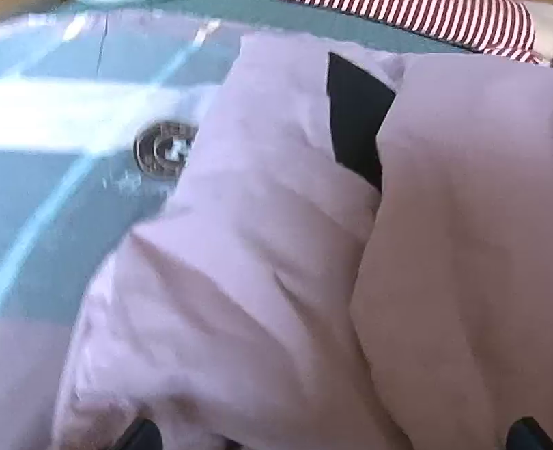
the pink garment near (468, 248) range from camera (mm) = 137
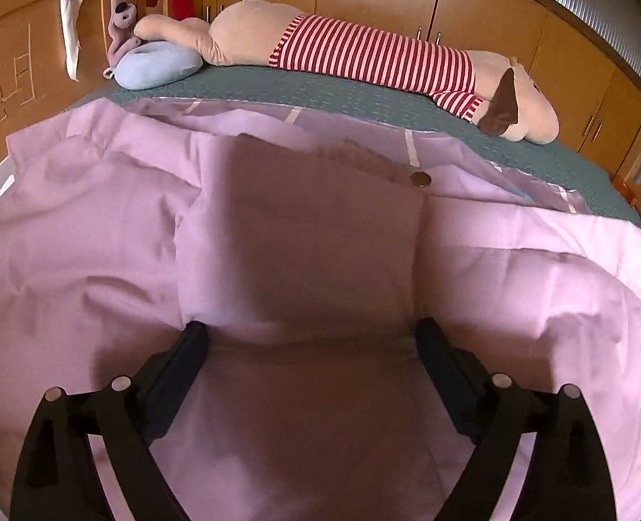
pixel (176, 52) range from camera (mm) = 511
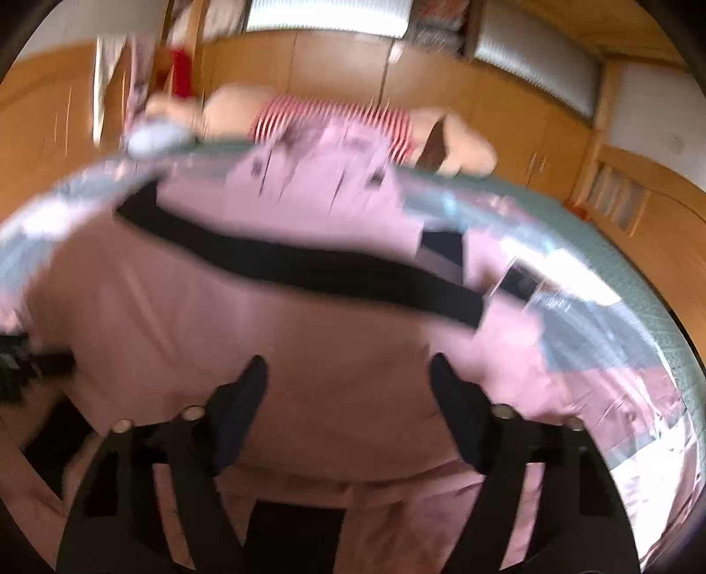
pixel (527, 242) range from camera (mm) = 461
